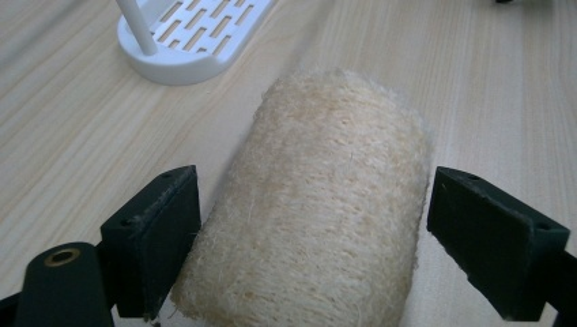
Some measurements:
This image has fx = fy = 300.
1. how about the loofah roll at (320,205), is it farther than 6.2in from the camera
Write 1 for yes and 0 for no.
0
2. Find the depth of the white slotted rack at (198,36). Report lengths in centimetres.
about 18.1cm
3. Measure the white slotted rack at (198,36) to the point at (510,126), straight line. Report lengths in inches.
about 7.2in
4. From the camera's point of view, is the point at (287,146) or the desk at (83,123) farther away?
the desk at (83,123)
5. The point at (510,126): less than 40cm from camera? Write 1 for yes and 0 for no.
1
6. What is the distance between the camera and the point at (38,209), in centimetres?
about 13.1cm
